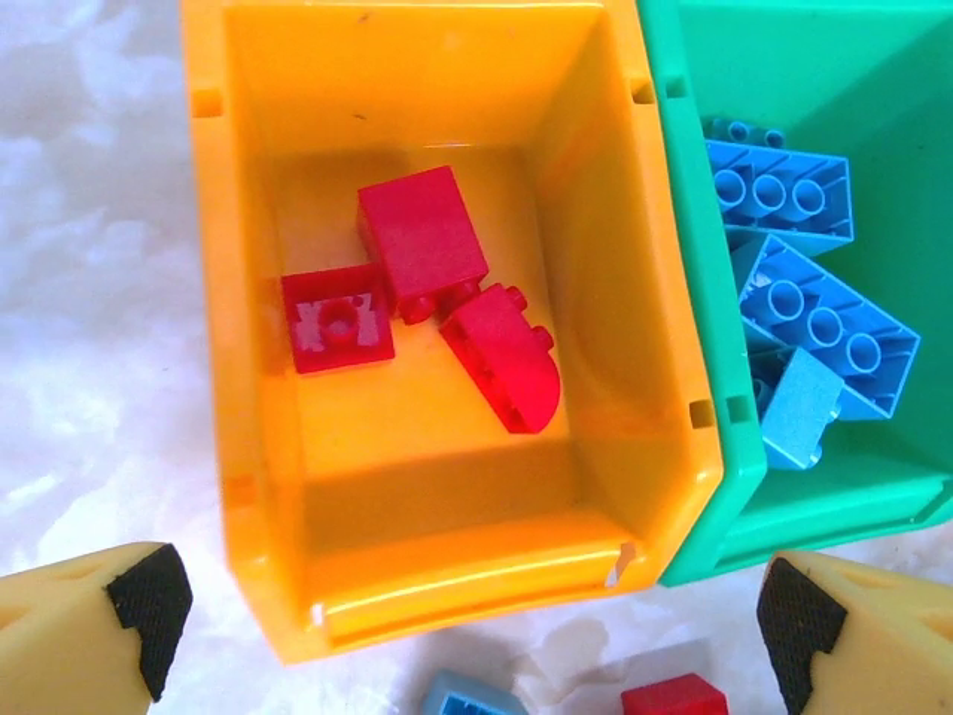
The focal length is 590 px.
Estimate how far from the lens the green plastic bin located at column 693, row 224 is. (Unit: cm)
15.5 cm.
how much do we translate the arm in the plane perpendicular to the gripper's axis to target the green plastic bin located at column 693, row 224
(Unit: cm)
5.9 cm to the right, 3.7 cm up.
